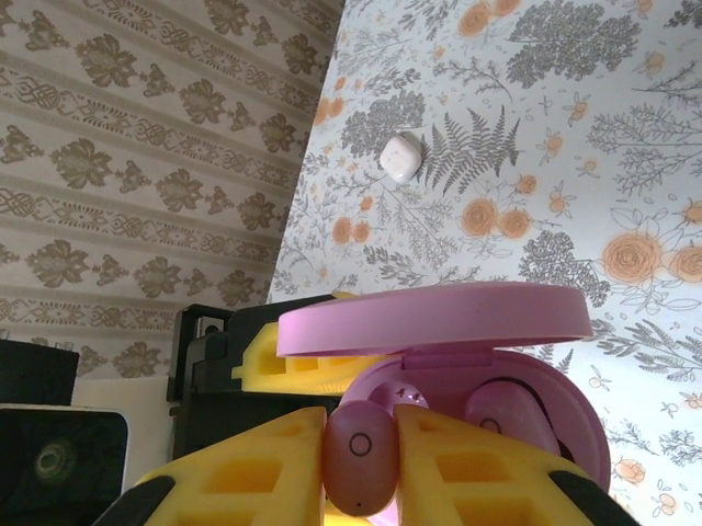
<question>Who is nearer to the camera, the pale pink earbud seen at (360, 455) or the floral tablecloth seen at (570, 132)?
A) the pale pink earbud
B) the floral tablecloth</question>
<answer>A</answer>
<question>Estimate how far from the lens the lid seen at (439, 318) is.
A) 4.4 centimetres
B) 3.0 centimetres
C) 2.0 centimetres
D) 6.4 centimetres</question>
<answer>D</answer>
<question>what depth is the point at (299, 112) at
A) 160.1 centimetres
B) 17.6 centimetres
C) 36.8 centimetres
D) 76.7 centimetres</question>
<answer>D</answer>
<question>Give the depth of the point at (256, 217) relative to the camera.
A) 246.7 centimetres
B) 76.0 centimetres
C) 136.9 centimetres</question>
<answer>B</answer>
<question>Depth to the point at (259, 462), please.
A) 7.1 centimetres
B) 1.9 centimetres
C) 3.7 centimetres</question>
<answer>A</answer>
